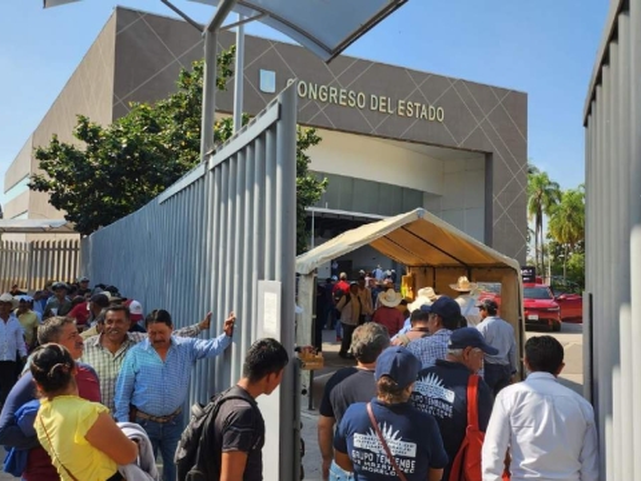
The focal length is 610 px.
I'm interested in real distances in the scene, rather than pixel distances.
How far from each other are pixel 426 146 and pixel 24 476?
29.7 metres

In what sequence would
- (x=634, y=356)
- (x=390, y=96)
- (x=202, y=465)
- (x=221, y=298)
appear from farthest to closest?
(x=390, y=96) → (x=221, y=298) → (x=202, y=465) → (x=634, y=356)

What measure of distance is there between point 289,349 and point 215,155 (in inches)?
86.5

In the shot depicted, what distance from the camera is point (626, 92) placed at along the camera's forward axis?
2221 mm

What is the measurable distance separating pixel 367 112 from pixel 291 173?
25605 millimetres

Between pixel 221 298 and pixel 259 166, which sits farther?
pixel 221 298

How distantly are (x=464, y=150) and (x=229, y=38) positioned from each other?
43.9ft

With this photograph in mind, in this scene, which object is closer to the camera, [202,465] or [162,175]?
[202,465]

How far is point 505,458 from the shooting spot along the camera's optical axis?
10.1ft

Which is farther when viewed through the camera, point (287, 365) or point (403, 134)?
point (403, 134)

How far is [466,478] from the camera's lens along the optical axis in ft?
11.5

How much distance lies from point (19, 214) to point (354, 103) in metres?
30.3

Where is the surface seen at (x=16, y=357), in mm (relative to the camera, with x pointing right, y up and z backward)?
(-4131, -1591, -8488)

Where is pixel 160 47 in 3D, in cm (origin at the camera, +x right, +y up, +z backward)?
(-619, 751, -2400)

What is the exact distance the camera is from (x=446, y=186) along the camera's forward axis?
34.4m

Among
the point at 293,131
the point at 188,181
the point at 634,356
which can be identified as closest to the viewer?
the point at 634,356

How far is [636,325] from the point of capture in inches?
75.5

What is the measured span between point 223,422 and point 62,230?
861 inches

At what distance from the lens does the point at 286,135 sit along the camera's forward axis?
3590 mm

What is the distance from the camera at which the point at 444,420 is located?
3.55 meters

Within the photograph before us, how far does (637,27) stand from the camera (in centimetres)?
203

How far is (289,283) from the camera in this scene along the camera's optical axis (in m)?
3.56

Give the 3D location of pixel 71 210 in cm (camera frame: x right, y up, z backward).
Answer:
(-688, 83, -1718)
